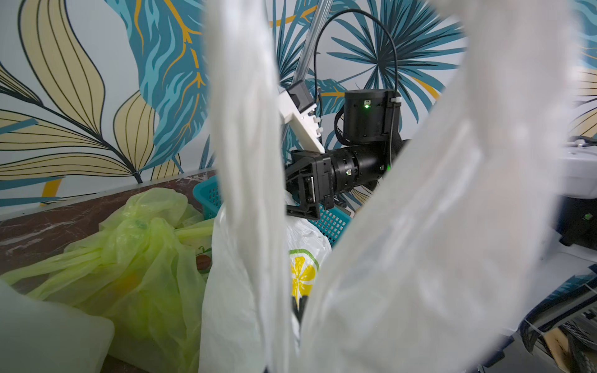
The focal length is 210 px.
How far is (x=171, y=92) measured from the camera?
487 millimetres

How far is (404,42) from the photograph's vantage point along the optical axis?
63.1cm

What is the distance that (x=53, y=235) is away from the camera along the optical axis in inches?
13.82

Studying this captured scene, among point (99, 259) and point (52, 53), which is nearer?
point (99, 259)

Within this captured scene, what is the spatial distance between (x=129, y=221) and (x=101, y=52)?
0.976ft

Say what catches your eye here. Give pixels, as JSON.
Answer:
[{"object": "white bag", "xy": [420, 257]}]

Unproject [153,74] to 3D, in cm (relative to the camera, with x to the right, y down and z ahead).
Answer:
(-30.4, -21.9, 44.0)

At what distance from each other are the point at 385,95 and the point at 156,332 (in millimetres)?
405

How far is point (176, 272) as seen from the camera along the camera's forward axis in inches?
10.56

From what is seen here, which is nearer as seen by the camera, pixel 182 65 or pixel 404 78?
pixel 182 65

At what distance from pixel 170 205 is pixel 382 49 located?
723 mm

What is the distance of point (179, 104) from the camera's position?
1.693 feet

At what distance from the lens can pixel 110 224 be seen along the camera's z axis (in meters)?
0.276

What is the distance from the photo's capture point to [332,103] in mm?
791

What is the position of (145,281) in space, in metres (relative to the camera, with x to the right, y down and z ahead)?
(-0.183, 0.108, 0.251)

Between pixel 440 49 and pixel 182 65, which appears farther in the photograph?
pixel 440 49

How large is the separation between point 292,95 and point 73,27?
1.215ft

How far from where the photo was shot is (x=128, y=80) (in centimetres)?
41.0
